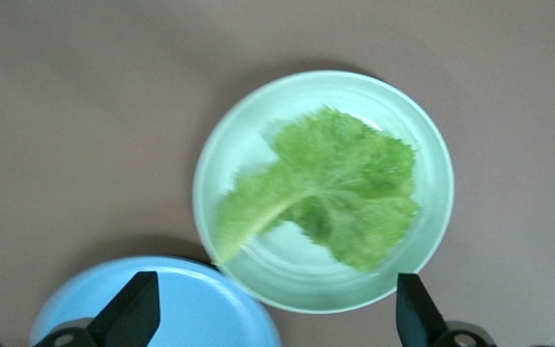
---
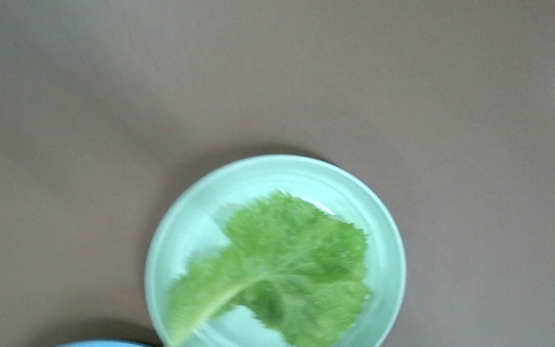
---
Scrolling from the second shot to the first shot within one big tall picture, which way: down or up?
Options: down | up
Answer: down
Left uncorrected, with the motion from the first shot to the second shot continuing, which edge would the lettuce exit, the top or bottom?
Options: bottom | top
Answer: bottom
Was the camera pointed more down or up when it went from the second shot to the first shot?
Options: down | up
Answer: down
